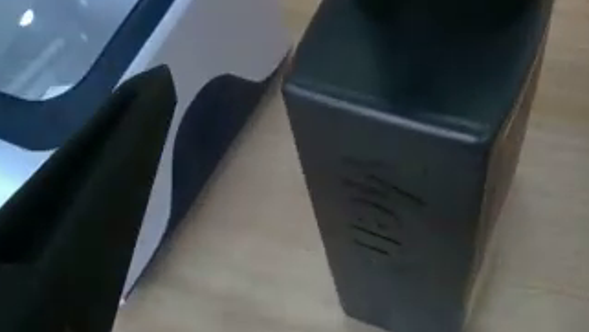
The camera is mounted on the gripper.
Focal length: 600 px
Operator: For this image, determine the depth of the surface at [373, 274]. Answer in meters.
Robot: 0.133
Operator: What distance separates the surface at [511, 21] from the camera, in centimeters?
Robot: 8.5
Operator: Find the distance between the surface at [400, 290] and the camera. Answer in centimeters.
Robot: 13.3
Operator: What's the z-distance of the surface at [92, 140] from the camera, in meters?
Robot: 0.098
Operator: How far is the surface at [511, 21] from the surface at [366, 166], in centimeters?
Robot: 3.1
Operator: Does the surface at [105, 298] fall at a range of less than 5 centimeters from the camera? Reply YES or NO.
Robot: NO.
